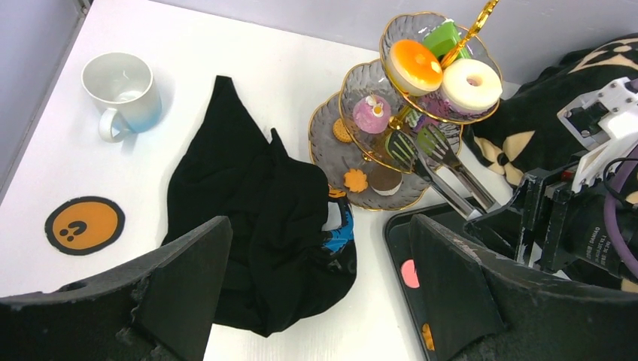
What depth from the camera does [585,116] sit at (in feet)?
0.79

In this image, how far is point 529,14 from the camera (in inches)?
23.67

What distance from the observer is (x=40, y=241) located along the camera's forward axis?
1.371ft

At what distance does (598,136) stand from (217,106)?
1.619 ft

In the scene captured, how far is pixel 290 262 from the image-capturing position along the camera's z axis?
1.339ft

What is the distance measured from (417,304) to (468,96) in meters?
0.33

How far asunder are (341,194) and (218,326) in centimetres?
24.7

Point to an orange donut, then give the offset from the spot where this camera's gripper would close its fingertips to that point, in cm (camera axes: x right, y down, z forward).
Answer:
(416, 65), offset (10.1, -14.3, 20.0)

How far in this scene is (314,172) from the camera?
0.48 metres

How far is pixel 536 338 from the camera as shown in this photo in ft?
0.20

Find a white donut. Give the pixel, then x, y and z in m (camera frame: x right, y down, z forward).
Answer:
[471,85], at (0.165, -0.108, 0.362)

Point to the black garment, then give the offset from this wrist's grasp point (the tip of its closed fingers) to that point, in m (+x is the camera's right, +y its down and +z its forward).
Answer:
(248,202), offset (-0.102, 0.011, 0.300)

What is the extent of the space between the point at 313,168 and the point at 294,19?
0.34m

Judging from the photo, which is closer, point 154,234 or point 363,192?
point 154,234

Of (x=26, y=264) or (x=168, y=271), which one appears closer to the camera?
(x=168, y=271)

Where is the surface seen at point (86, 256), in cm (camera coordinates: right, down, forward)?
(-31.4, 9.9, 42.5)

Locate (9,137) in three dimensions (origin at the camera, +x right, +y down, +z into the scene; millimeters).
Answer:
(-445, -63, 456)

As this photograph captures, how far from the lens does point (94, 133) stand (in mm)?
488

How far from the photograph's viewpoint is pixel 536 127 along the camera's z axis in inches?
22.76

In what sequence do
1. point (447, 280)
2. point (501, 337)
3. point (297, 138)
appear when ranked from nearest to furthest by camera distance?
point (501, 337), point (447, 280), point (297, 138)
